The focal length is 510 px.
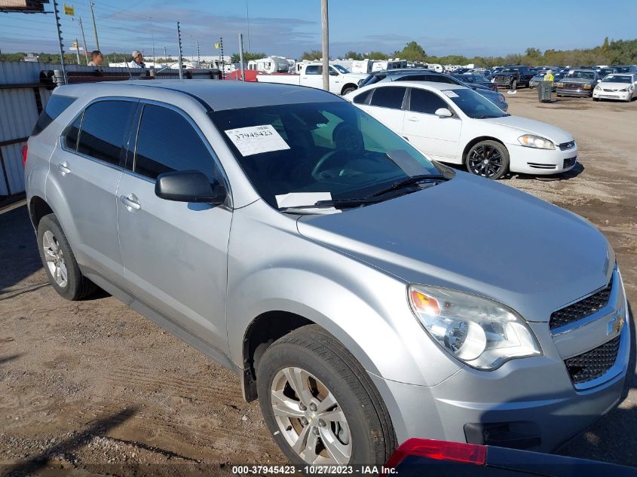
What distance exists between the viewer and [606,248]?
271cm

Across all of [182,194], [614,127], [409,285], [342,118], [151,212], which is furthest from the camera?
[614,127]

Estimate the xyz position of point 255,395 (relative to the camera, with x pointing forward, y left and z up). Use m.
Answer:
(2.82, 0.35, -0.87)

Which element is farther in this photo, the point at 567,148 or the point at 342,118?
the point at 567,148

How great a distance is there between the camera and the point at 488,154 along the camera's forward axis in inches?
360

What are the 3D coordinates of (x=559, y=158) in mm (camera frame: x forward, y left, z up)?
(8656, -4109, 1361)

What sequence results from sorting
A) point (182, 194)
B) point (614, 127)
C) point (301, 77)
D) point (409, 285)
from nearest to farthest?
point (409, 285)
point (182, 194)
point (614, 127)
point (301, 77)

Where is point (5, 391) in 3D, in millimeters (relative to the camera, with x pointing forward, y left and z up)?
(3262, 2008, -982)

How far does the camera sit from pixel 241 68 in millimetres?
13062

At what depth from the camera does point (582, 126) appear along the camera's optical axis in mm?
16938

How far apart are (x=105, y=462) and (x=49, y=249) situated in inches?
97.8

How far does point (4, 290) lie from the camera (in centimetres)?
477

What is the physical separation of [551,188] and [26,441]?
8.37 meters

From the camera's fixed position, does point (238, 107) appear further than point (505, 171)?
No

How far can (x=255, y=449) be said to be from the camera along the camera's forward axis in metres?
2.75

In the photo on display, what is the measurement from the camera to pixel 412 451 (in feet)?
4.93

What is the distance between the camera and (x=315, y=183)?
2902mm

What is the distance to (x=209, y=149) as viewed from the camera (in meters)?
2.88

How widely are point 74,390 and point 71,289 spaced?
4.26 ft

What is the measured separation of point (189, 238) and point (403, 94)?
827cm

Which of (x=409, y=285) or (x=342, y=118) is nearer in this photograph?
(x=409, y=285)

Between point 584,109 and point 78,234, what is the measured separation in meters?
25.2

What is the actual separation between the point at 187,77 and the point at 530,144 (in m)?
9.26
